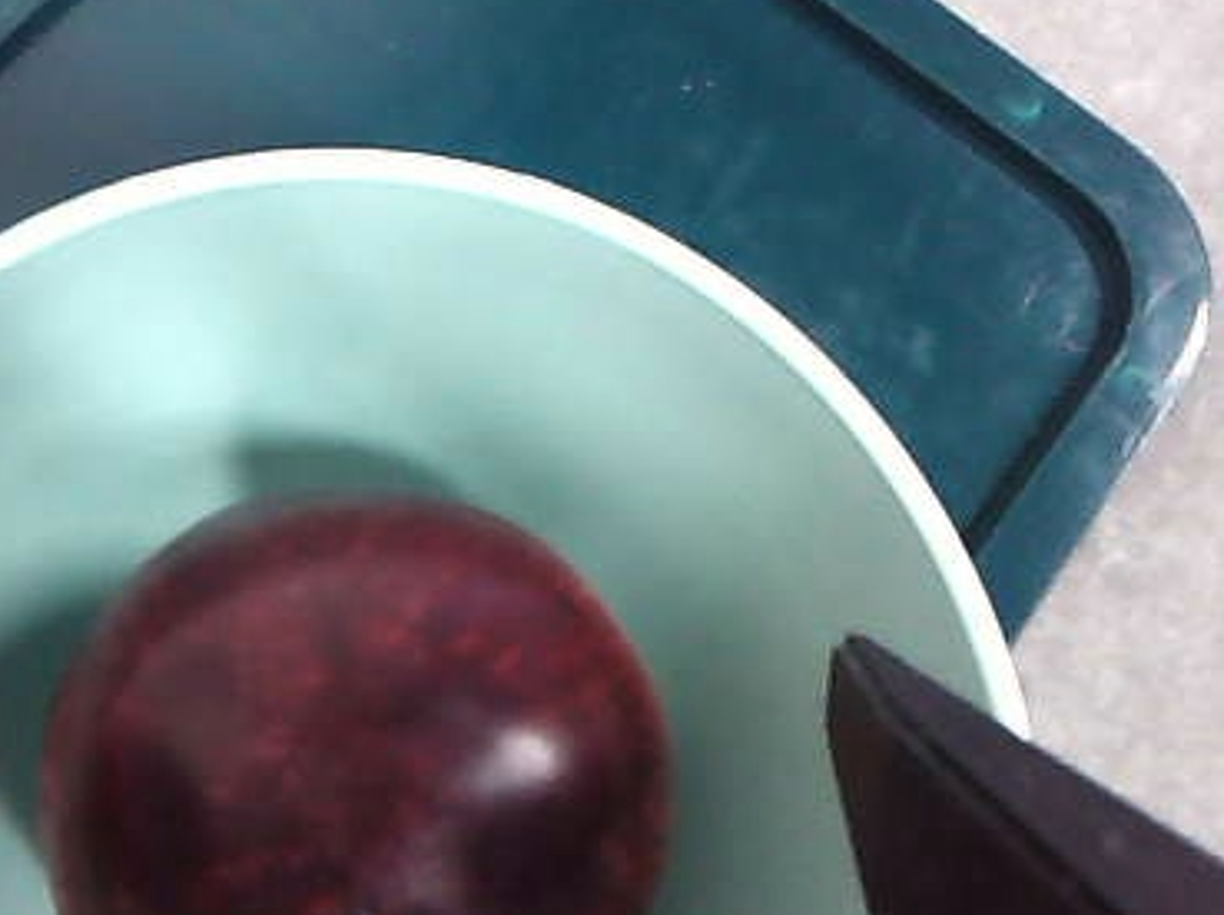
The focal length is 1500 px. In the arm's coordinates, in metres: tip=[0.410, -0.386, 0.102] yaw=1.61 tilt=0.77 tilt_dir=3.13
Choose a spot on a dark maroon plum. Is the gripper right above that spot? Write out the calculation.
Dark maroon plum: pixel (363, 790)
Spot straight below the gripper: (420, 708)
Offset right in the image ≈ -0.005 m
Offset up in the image ≈ -0.008 m
Image right, in the arm's axes = (cos(yaw), sin(yaw)) = (cos(1.61), sin(1.61)) = (-0.039, 0.999)
Image up, in the arm's axes = (-sin(yaw), cos(yaw)) = (-0.999, -0.039)
Move = offset right × image right + offset up × image up = -0.005 × (-0.039, 0.999) + (-0.008) × (-0.999, -0.039) = (0.008, -0.005) m
Target = tip + move = (0.410, -0.386) + (0.008, -0.005) = (0.418, -0.391) m
Distance to move = √(0.008² + (-0.005)²) = 0.009 m
Lined up (within 0.02 m)? 0.009 < 0.02, so yes
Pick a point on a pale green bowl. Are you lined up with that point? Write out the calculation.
Pale green bowl: pixel (326, 309)
Spot straight below the gripper: (420, 708)
Offset right in the image ≈ -0.009 m
Offset up in the image ≈ 0.047 m
Image right, in the arm's axes = (cos(yaw), sin(yaw)) = (cos(1.61), sin(1.61)) = (-0.039, 0.999)
Image up, in the arm's axes = (-sin(yaw), cos(yaw)) = (-0.999, -0.039)
Move = offset right × image right + offset up × image up = -0.009 × (-0.039, 0.999) + 0.047 × (-0.999, -0.039) = (-0.047, -0.011) m
Target = tip + move = (0.410, -0.386) + (-0.047, -0.011) = (0.363, -0.397) m
Distance to move = √((-0.047)² + (-0.011)²) = 0.048 m
Lined up (within 0.02 m)? 0.048 ≥ 0.02, so no
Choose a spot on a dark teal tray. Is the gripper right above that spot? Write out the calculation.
Dark teal tray: pixel (655, 28)
Spot straight below the gripper: (420, 708)
Offset right in the image ≈ 0.038 m
Offset up in the image ≈ 0.108 m
Image right, in the arm's axes = (cos(yaw), sin(yaw)) = (cos(1.61), sin(1.61)) = (-0.039, 0.999)
Image up, in the arm's axes = (-sin(yaw), cos(yaw)) = (-0.999, -0.039)
Move = offset right × image right + offset up × image up = 0.038 × (-0.039, 0.999) + 0.108 × (-0.999, -0.039) = (-0.109, 0.034) m
Target = tip + move = (0.410, -0.386) + (-0.109, 0.034) = (0.301, -0.352) m
Distance to move = √((-0.109)² + 0.034²) = 0.114 m
Lined up (within 0.02 m)? 0.114 ≥ 0.02, so no
